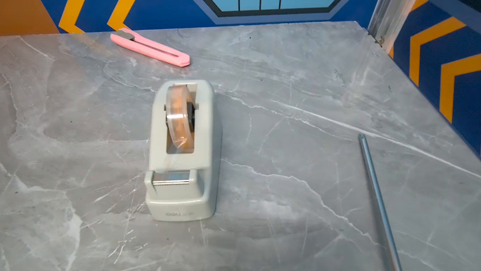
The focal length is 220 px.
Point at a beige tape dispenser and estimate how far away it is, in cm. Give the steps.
Pixel: (185, 132)
Endpoints: (177, 220), (191, 80)
Size in the image = √((191 − 177)² + (220 − 80)²) = 141 px
Physical size ≈ 11.8 cm
Depth = focal length × physical size / size in the image = 220 × 11.8 / 141 = 18.4 cm
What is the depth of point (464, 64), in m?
0.286
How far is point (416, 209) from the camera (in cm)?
18.3
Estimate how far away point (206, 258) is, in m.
0.162
